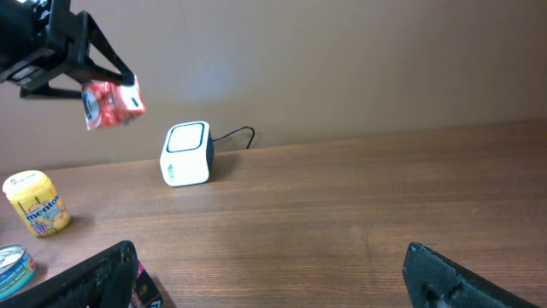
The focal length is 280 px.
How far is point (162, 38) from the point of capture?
0.576 metres

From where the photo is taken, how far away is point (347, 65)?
56.7 centimetres

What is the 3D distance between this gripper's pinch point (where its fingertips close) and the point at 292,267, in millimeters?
250

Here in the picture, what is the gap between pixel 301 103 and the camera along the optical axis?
60.8 cm

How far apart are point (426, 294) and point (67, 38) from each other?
30.6 centimetres

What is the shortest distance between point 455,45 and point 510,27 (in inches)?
3.66

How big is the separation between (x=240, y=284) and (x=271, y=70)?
0.423 metres

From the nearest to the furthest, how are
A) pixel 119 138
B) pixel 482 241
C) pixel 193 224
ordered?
1. pixel 482 241
2. pixel 193 224
3. pixel 119 138

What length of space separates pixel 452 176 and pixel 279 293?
13.09 inches

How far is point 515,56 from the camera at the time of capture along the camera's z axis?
53.1 cm

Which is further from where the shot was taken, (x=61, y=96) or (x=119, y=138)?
(x=119, y=138)

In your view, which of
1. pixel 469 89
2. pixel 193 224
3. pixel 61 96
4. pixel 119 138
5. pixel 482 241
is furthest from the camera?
pixel 119 138

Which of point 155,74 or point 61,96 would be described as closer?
point 61,96

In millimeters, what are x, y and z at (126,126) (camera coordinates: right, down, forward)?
(-350, -66, 669)

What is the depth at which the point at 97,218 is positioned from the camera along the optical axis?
18.82 inches

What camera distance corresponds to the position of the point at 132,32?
57.5cm

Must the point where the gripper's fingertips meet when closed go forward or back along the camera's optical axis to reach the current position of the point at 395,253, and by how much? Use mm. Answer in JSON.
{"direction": "forward", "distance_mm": 225}

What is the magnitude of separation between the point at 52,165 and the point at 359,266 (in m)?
0.807

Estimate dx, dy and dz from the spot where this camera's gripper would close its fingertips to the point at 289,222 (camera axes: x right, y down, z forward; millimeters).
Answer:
(27, 64, 302)

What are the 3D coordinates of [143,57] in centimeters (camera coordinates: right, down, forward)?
(-27.6, -20.7, 59.7)

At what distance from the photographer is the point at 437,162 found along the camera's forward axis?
1.569 feet

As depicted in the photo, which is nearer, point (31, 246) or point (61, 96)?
point (61, 96)

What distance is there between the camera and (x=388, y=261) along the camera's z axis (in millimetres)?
311

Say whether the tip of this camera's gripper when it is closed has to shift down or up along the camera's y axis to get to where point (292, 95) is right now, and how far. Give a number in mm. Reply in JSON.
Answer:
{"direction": "up", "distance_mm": 160}

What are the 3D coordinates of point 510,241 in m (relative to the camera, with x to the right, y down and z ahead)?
(0.271, 0.100, 0.310)

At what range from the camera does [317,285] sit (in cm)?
29.8

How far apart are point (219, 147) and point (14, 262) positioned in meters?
0.407
